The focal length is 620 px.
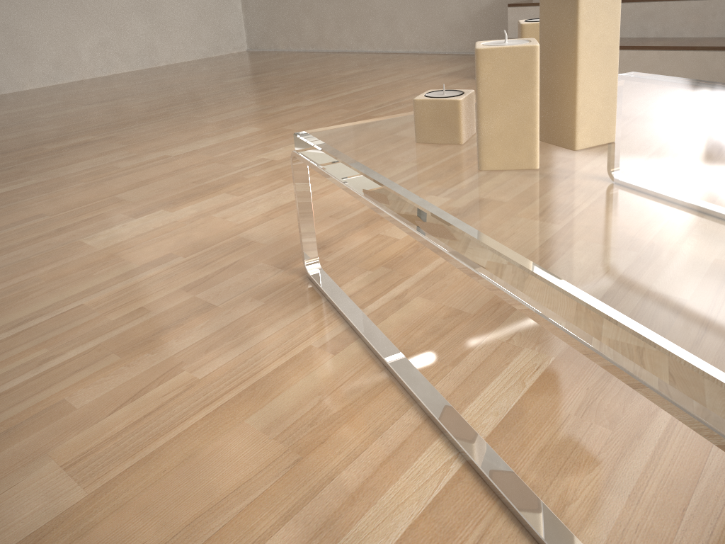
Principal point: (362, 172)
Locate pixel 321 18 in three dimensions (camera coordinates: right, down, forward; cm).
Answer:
(-28, -105, 422)

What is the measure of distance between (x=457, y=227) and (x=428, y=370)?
291 mm

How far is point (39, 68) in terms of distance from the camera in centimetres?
368

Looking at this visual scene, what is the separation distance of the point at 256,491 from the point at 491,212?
13.9 inches

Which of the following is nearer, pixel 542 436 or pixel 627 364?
pixel 627 364

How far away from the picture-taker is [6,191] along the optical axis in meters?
1.66

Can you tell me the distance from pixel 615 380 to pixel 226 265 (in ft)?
2.18

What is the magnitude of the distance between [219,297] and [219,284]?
0.05 meters

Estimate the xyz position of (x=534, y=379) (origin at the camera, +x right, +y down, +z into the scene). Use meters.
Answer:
(0.20, 0.24, 0.73)

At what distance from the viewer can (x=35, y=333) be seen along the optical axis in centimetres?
93

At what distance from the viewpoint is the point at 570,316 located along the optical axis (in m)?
0.43

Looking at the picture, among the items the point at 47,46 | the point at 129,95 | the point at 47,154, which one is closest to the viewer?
the point at 47,154

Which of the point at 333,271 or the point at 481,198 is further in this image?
the point at 333,271

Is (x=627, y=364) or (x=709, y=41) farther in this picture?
(x=709, y=41)

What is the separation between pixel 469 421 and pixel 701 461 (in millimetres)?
223

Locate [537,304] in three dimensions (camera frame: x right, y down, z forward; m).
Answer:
(0.13, 0.10, 0.46)

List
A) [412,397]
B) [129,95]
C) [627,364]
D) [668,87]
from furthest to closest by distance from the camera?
[129,95] > [668,87] > [412,397] > [627,364]

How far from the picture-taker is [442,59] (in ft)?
11.3

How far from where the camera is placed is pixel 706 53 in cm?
210

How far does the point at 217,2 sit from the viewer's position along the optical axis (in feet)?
15.0

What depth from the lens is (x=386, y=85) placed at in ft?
9.09

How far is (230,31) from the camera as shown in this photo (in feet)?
15.4

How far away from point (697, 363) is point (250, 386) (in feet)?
1.82
